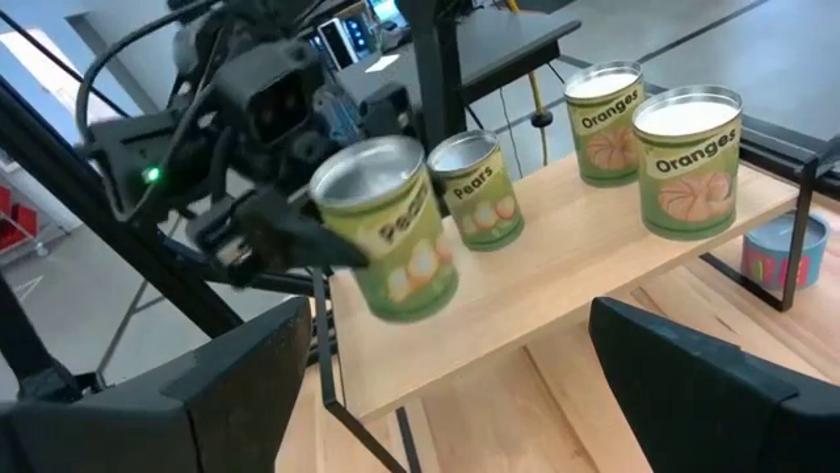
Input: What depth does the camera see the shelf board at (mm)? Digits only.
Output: 371
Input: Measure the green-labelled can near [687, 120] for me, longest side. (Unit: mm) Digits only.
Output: 116
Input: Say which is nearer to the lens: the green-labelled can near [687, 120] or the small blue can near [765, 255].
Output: green-labelled can
